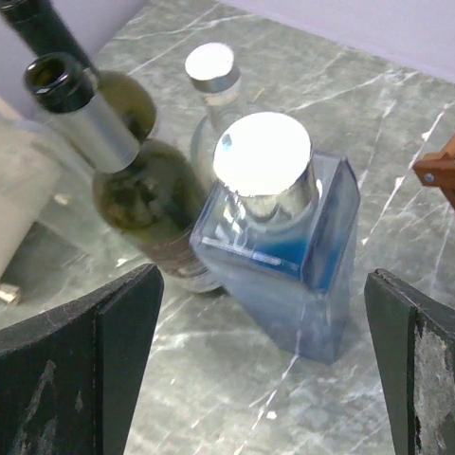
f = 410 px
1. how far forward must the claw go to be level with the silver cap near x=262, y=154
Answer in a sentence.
The forward offset of the silver cap near x=262, y=154 from the gripper's fingertips along the approach axis is 2.4 cm.
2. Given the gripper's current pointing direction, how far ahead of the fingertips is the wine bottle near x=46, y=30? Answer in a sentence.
Counting only the direction the gripper points, the wine bottle near x=46, y=30 is ahead of the jaw tips by 16.3 cm.
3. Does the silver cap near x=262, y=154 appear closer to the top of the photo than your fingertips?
Yes.
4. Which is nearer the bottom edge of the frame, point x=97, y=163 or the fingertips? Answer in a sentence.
The fingertips are closer to the bottom edge than point x=97, y=163.
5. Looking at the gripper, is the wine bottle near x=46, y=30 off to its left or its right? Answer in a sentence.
From the hand's current position, the wine bottle near x=46, y=30 is to the left.
